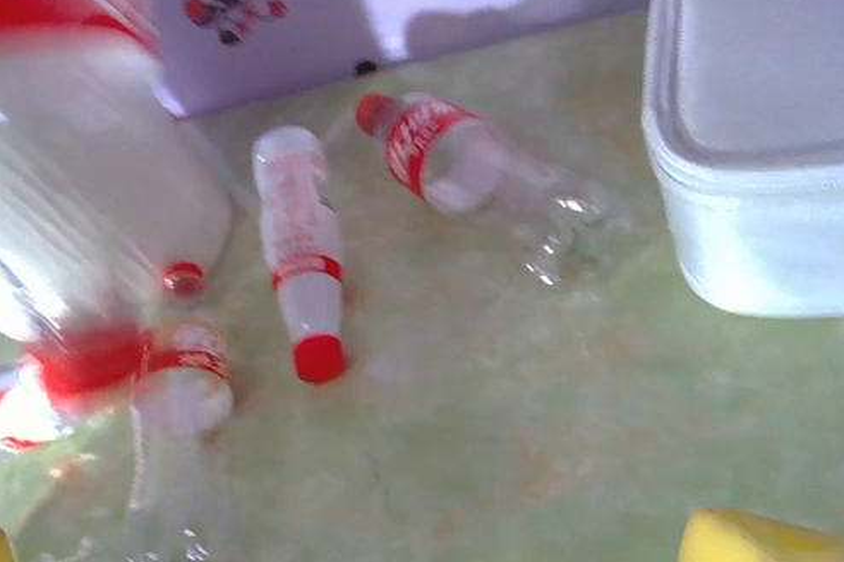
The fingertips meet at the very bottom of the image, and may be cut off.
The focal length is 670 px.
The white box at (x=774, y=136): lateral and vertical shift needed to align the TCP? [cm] 16.1 cm right; 2.2 cm up
